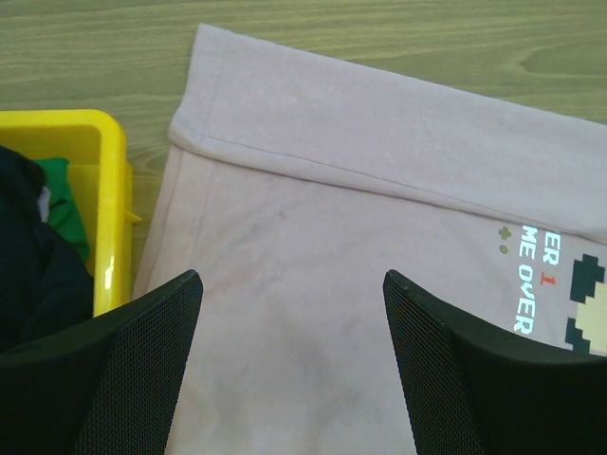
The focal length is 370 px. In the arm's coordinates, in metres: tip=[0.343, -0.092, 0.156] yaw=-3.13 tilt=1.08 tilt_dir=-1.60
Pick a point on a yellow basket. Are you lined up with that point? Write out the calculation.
Yellow basket: pixel (85, 136)
Where the gripper would land if lowered straight down: (283, 293)
Offset right in the image ~ -0.135 m
Offset up in the image ~ 0.101 m
Image right, in the arm's axes = (cos(yaw), sin(yaw)) = (cos(-3.13), sin(-3.13)) = (-1.000, -0.012)
Image up, in the arm's axes = (-sin(yaw), cos(yaw)) = (0.012, -1.000)
Move = offset right * image right + offset up * image up = -0.135 * (-1.000, -0.012) + 0.101 * (0.012, -1.000) = (0.136, -0.099) m
New position = tip + move = (0.343, -0.092) + (0.136, -0.099) = (0.479, -0.191) m
Distance to move = sqrt(0.136**2 + (-0.099)**2) = 0.168 m
Lined up (within 0.02 m)? 0.168 >= 0.02, so no
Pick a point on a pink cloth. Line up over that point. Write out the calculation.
Pink cloth: pixel (321, 172)
Where the gripper would land if lowered straight down: (283, 293)
Offset right in the image ~ 0.028 m
Offset up in the image ~ 0.095 m
Image right, in the arm's axes = (cos(yaw), sin(yaw)) = (cos(-3.13), sin(-3.13)) = (-1.000, -0.012)
Image up, in the arm's axes = (-sin(yaw), cos(yaw)) = (0.012, -1.000)
Move = offset right * image right + offset up * image up = 0.028 * (-1.000, -0.012) + 0.095 * (0.012, -1.000) = (-0.027, -0.095) m
New position = tip + move = (0.343, -0.092) + (-0.027, -0.095) = (0.316, -0.187) m
Distance to move = sqrt((-0.027)**2 + (-0.095)**2) = 0.099 m
Already lined up (within 0.02 m)? 0.099 >= 0.02, so no
